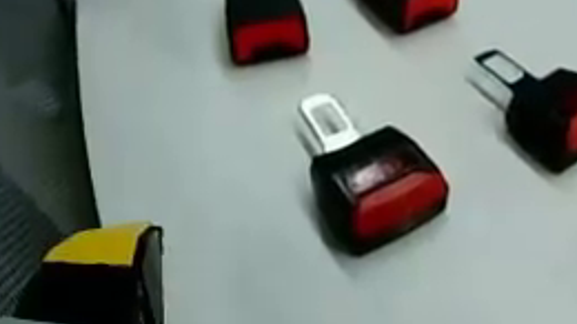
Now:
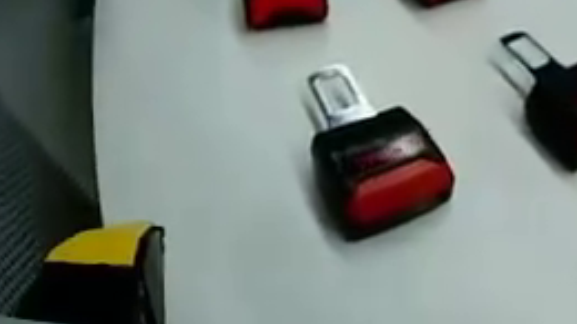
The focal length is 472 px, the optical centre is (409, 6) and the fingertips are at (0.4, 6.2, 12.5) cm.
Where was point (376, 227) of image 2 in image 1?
[378, 240]
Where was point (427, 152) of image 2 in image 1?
[421, 165]
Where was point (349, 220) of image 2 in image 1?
[352, 236]
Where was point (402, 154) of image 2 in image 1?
[399, 169]
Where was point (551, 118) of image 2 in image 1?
[532, 127]
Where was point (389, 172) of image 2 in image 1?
[388, 187]
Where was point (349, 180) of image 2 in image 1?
[351, 198]
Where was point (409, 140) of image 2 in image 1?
[403, 156]
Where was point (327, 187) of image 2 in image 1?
[328, 207]
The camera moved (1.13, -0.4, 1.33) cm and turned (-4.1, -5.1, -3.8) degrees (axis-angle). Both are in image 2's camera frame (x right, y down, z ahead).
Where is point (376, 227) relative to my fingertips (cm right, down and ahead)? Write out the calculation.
In image 1: (378, 240)
Lens distortion: significant, but it mostly cancels in the depth
Corrected for the turn = (378, 240) rotated by (4.1, 5.1, 3.8) degrees = (407, 198)
Shift in x = 407 − 376 = 31 px
Pixels from centre = 407 − 409 = -2 px
Depth = (focal length × move right − pixels from centre × move ahead) ÷ shift = (472 × 1.13 − (-2) × 1.33) ÷ 31 = (533.36 − (-2.66)) ÷ 31 = 536.02 ÷ 31 = 17.3 cm
Right of the camera ≈ -1.3 cm
Down from the camera ≈ 8.8 cm
From the fingertips = (right, down, depth) − fingertips = (-1.3, 8.8, 17.3) − (0.4, 6.2, 12.5) = (-1.7, 2.6, 4.8) cm
Would closing now pinch that exact spot? no
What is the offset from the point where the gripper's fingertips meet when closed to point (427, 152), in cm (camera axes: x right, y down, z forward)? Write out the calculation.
In image 1: (421, 165)
Lens distortion: small
Corrected for the turn = (421, 165) rotated by (4.1, 5.1, 3.8) degrees = (453, 131)
Shift in x = 453 − 427 = 26 px
Pixels from centre = 453 − 409 = 44 px
Depth = (focal length × move right − pixels from centre × move ahead) ÷ shift = (472 × 1.13 − 44 × 1.33) ÷ 26 = (533.36 − 58.52) ÷ 26 = 474.84 ÷ 26 = 18.3 cm
Right of the camera ≈ 0.7 cm
Down from the camera ≈ 5.8 cm
From the fingertips = (right, down, depth) − fingertips = (0.7, 5.8, 18.3) − (0.4, 6.2, 12.5) = (0.3, -0.4, 5.8) cm
Would closing now pinch that exact spot? no
